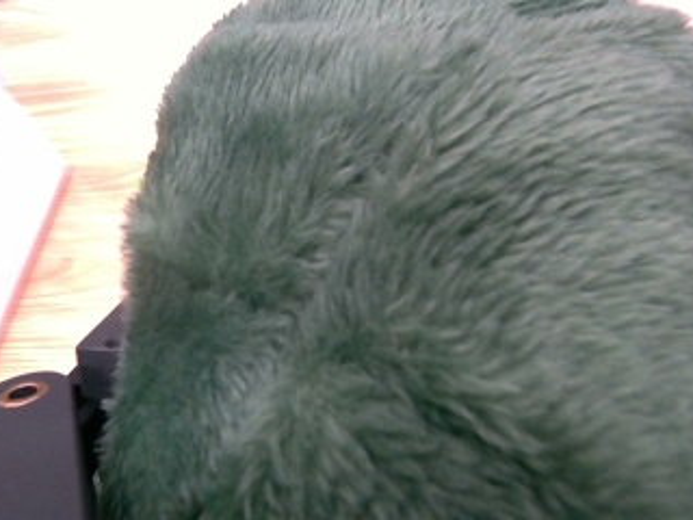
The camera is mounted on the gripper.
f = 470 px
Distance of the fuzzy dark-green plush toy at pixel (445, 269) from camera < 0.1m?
Yes
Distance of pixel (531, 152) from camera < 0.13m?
Yes
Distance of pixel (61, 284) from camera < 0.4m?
Yes
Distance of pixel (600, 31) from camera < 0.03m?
No
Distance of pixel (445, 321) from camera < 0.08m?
Yes
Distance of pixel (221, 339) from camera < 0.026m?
No
